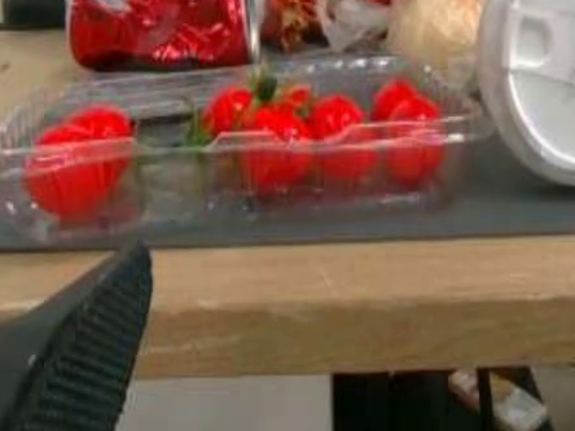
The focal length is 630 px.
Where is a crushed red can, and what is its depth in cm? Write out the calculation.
Position in the image: (162, 18)
Endpoints: (69, 25), (249, 17)
Apparent size = √((249 - 69)² + (25 - 17)²) = 180 px
Actual size ≈ 12.4 cm
Distance = focal length × actual size / apparent size = 630 × 12.4 / 180 = 43.4 cm
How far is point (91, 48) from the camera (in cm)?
42.3
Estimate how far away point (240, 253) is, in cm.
22.9
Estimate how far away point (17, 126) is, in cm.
25.3
